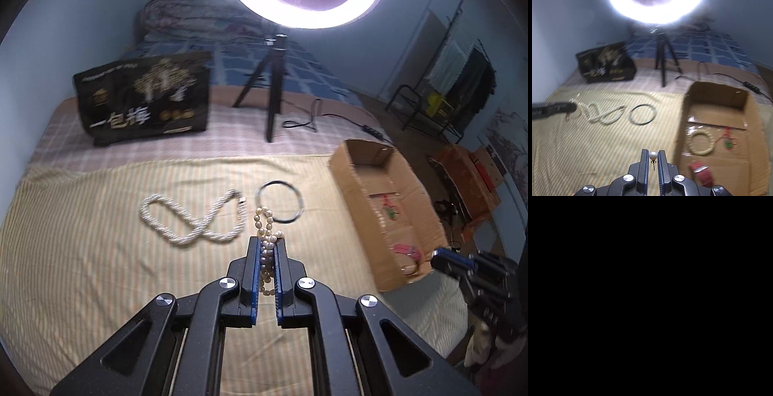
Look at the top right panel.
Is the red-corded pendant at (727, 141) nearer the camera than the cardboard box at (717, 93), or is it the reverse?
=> red-corded pendant
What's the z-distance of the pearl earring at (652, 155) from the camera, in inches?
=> 4.4
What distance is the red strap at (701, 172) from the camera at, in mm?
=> 149
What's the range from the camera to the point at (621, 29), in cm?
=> 104.7
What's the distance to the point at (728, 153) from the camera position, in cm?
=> 21.4
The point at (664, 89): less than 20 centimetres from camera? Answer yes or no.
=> no
